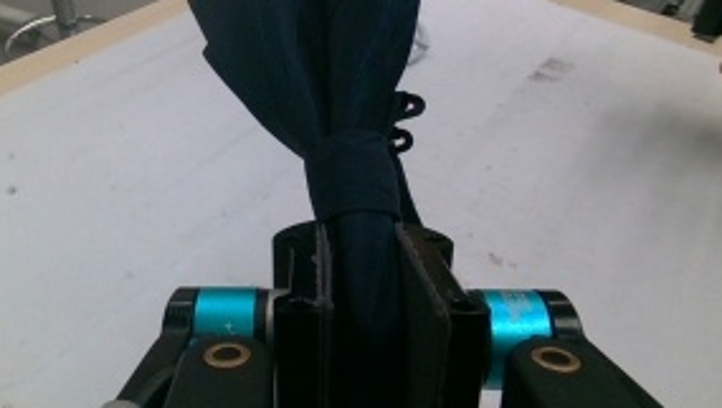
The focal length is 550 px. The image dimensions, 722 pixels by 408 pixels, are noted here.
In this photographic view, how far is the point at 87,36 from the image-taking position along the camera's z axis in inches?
17.70

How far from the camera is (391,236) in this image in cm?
9.4

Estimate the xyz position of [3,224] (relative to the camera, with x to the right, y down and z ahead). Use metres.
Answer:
(-0.199, 0.011, 0.287)

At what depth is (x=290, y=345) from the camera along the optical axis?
79mm

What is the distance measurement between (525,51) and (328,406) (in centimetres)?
48.8

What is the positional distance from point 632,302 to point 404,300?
264 millimetres

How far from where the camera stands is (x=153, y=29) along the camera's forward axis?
0.465m

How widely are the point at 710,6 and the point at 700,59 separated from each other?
0.726 feet

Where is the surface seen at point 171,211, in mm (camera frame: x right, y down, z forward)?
(-111, 4, 312)

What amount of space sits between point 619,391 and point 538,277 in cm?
26.3

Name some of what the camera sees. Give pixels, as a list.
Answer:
- navy bow tie [353, 92]

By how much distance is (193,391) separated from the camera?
0.200 feet

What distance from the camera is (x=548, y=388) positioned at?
6.3 centimetres

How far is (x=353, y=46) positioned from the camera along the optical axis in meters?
0.095

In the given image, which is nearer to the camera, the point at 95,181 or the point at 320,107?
the point at 320,107

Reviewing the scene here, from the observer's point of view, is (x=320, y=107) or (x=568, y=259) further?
(x=568, y=259)

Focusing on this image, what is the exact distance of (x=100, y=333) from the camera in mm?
247

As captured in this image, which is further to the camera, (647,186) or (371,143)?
(647,186)
